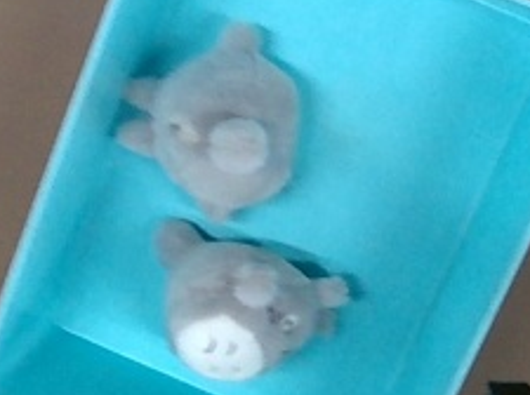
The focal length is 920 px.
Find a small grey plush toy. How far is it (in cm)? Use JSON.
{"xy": [246, 309], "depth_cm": 50.1}
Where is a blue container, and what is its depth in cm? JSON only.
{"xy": [448, 90], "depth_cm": 55.2}
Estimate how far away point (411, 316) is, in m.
0.58
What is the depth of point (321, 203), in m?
0.57
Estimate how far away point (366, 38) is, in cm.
55.2
